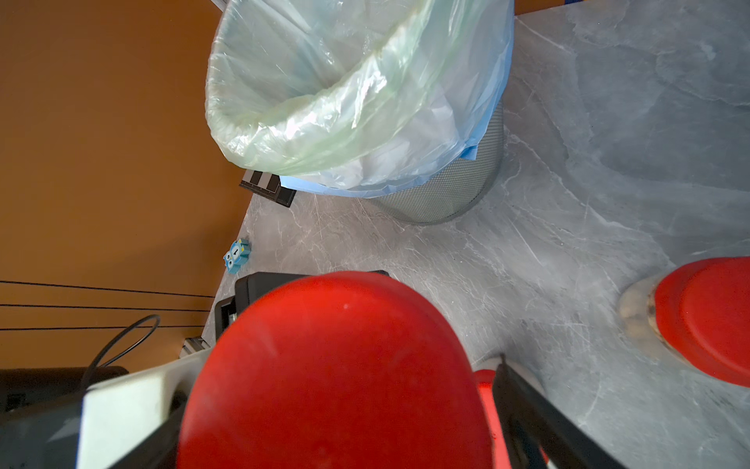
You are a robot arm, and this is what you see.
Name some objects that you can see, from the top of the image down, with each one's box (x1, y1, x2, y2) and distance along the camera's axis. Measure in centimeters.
1. plastic trash bag: [206, 0, 512, 190]; 13.8 cm
2. black plastic part: [240, 175, 296, 208]; 56.9 cm
3. small blue toy: [224, 238, 251, 274]; 60.4 cm

